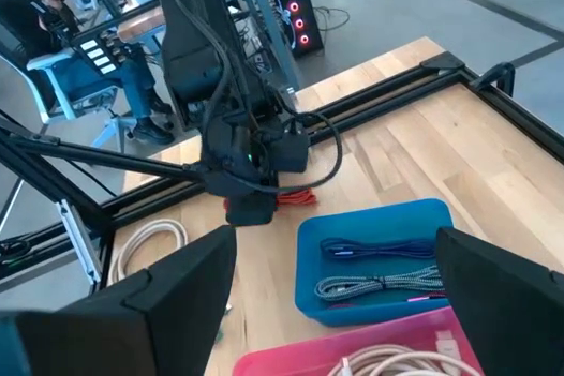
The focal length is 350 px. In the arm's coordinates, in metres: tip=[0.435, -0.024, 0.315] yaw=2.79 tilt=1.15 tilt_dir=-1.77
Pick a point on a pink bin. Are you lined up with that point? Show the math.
Pink bin: pixel (306, 358)
Going straight down, the gripper lands: below the image
Error right in the image: about -0.105 m
Error up in the image: about 0.055 m
Image right, in the arm's axes = (cos(yaw), sin(yaw)) = (cos(2.79), sin(2.79)) = (-0.939, 0.344)
Image up, in the arm's axes = (-sin(yaw), cos(yaw)) = (-0.344, -0.939)
Move = error right * image right + error up * image up = -0.105 * (-0.939, 0.344) + 0.055 * (-0.344, -0.939) = (0.080, -0.088) m
New position = tip + move = (0.435, -0.024) + (0.080, -0.088) = (0.515, -0.112) m
Distance to move = sqrt(0.080^2 + (-0.088)^2) = 0.119 m
Lined up (within 0.02 m)? 0.119 >= 0.02, so no
